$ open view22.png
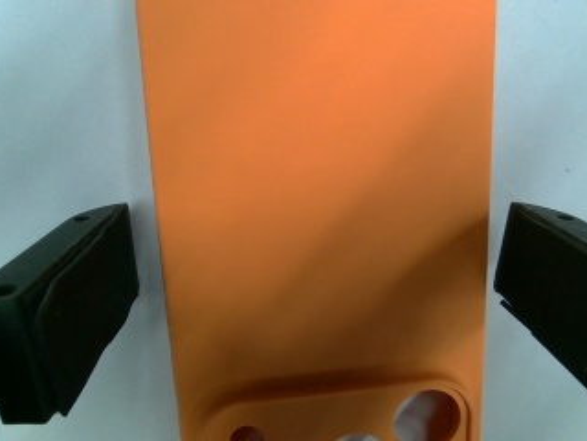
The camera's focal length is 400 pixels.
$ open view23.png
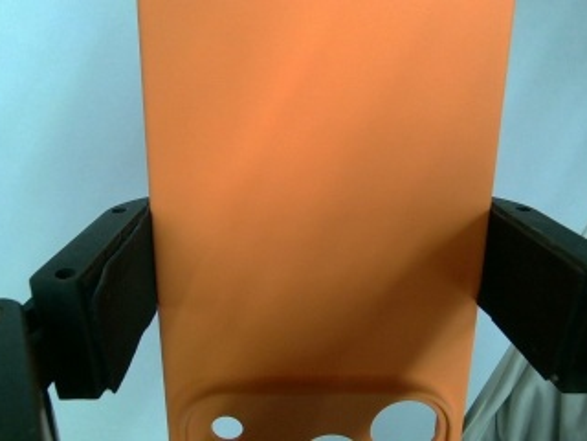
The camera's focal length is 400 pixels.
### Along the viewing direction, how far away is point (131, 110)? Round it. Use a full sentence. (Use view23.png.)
The range from the camera to point (131, 110) is 18cm.

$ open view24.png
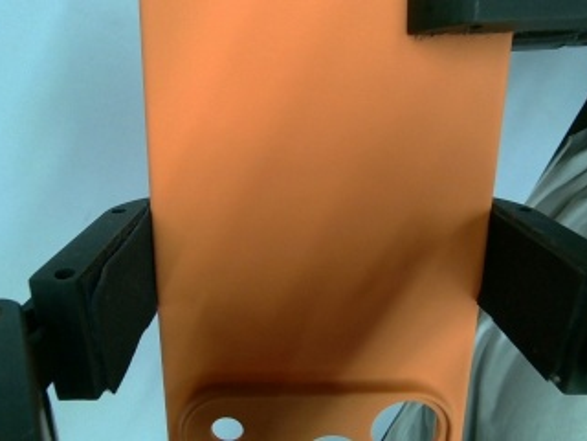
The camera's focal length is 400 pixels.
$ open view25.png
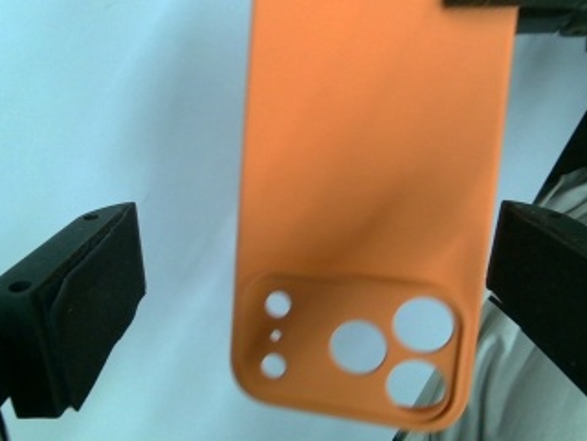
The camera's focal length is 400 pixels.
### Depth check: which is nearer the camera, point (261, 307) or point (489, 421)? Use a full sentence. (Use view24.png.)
Of point (261, 307) and point (489, 421), the lower depth value goes to point (261, 307).

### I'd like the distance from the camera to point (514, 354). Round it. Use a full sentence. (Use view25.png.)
The depth of point (514, 354) is 27cm.

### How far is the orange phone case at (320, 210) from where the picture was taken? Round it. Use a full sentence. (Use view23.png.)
Judging by eye, the orange phone case at (320, 210) is 8cm from the camera.

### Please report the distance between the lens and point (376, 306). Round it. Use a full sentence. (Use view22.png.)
Along the camera's viewing axis, point (376, 306) is 9cm out.

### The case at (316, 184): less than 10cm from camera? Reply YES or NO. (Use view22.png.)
YES.

